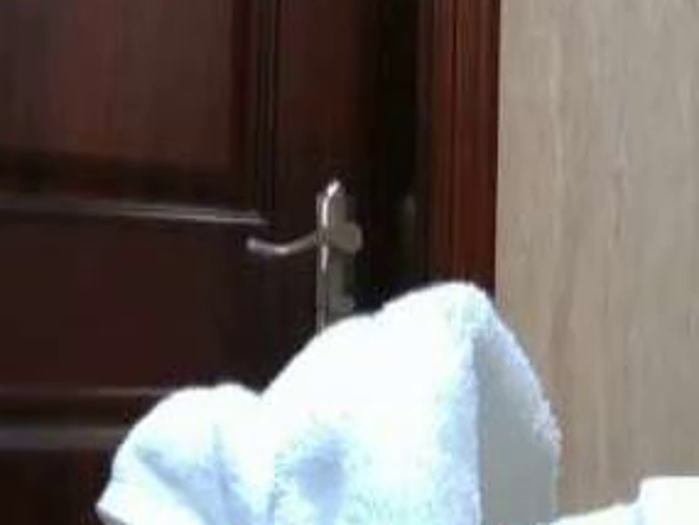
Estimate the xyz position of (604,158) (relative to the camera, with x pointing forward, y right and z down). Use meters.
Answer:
(0.836, 0.255, -0.077)

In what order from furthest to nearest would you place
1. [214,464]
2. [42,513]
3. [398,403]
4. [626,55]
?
[626,55]
[42,513]
[214,464]
[398,403]

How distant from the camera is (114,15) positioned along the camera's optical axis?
2.558 feet

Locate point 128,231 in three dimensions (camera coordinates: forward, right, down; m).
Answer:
(0.774, -0.217, -0.022)

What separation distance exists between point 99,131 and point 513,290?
0.42 meters

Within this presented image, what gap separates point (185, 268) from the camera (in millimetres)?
790

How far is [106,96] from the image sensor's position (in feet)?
2.54

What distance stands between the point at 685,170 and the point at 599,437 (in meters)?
0.23

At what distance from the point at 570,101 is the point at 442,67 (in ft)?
0.48

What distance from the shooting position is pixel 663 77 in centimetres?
86.4

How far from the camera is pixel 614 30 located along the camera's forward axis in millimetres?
848

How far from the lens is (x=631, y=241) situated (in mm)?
841

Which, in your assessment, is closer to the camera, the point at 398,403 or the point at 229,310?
the point at 398,403

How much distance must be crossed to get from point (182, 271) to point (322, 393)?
2.017ft

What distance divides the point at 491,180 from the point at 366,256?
14.7cm

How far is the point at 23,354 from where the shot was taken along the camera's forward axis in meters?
0.74

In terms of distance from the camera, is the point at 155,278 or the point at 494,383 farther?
the point at 155,278

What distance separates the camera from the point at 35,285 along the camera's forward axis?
743 mm

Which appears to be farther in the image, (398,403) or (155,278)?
(155,278)

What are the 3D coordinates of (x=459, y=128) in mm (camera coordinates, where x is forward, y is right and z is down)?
(764, 101, -92)

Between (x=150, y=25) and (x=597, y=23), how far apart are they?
44.7 cm

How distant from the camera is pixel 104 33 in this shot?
775 mm

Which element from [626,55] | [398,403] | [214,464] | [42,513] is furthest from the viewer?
[626,55]
